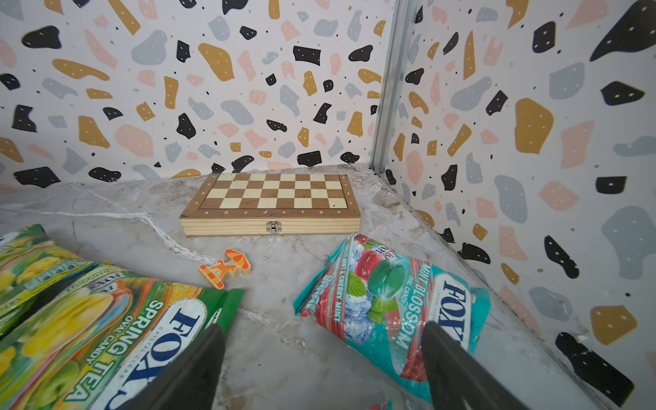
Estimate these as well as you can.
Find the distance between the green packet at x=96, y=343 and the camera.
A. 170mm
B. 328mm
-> A
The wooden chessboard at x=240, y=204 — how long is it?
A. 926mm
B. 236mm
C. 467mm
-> B
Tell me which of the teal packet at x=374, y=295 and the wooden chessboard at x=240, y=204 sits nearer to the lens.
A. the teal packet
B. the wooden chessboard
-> A
